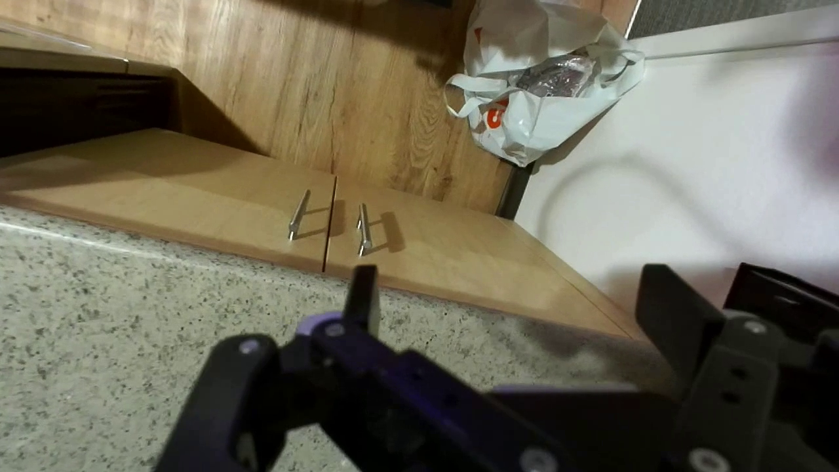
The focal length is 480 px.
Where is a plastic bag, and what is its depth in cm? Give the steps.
Location: (544, 131)
Endpoints: (464, 49), (606, 110)
Size in pixels = √((606 - 464)² + (110 - 49)²) = 155 px
Real size ≈ 31.8 cm
Distance from the camera = focal length × real size / size in pixels = 480 × 31.8 / 155 = 98.5 cm
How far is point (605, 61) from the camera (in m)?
0.857
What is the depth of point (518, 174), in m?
1.274
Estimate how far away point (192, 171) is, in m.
0.793
